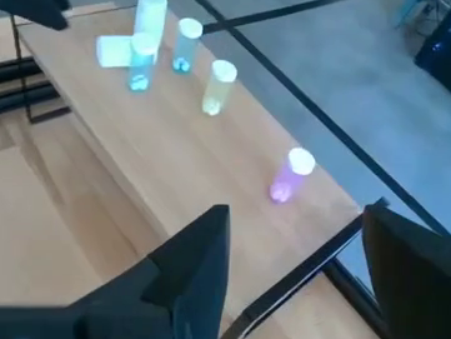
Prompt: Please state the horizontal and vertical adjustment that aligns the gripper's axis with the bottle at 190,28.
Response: Left 0.078 m / up 0.033 m.

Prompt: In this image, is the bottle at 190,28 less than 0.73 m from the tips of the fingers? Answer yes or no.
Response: Yes.

